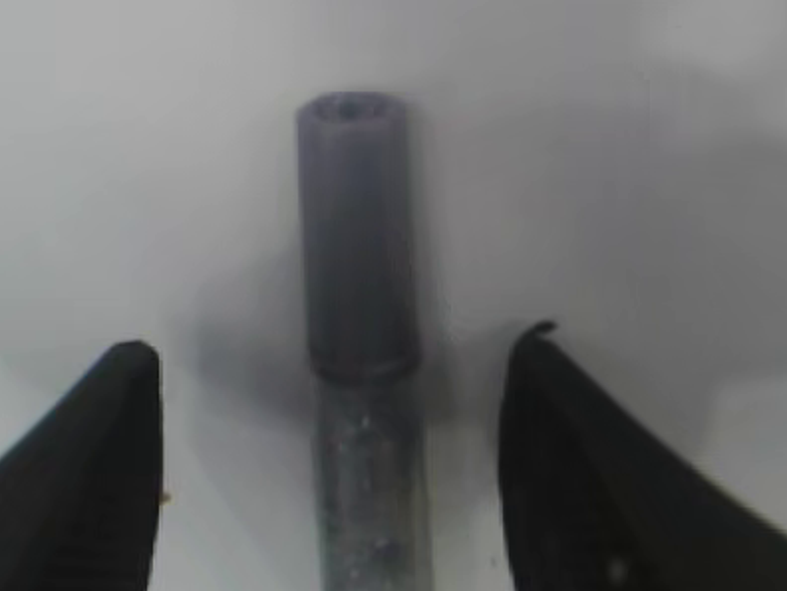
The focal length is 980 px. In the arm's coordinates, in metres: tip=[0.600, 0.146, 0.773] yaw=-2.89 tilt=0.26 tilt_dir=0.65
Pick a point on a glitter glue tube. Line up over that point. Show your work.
Glitter glue tube: at (360, 369)
Going straight down, the gripper lands at: (329, 412)
Offset right in the picture ≈ 0.005 m
Offset up in the picture ≈ 0.011 m
Picture right, in the arm's axes = (cos(yaw), sin(yaw)) = (cos(-2.89), sin(-2.89)) = (-0.969, -0.249)
Picture up, in the arm's axes = (-sin(yaw), cos(yaw)) = (0.249, -0.969)
Move = offset right × picture right + offset up × picture up = 0.005 × (-0.969, -0.249) + 0.011 × (0.249, -0.969) = (-0.002, -0.012) m
New position = tip + move = (0.600, 0.146) + (-0.002, -0.012) = (0.598, 0.134) m
Length of the move = √((-0.002)² + (-0.012)²) = 0.012 m
Lined up before the move (within 0.02 m)? 0.012 < 0.02, so yes
